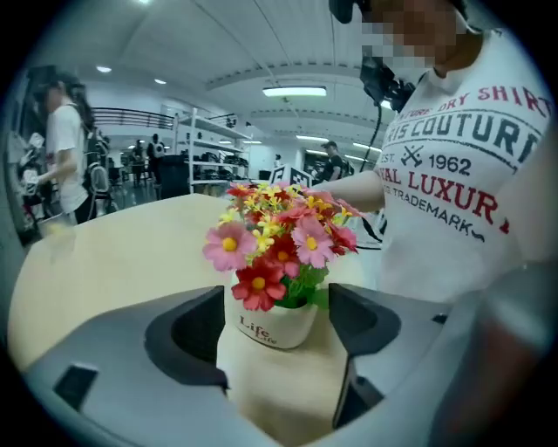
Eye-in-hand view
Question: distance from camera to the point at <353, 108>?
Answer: 254.3 cm

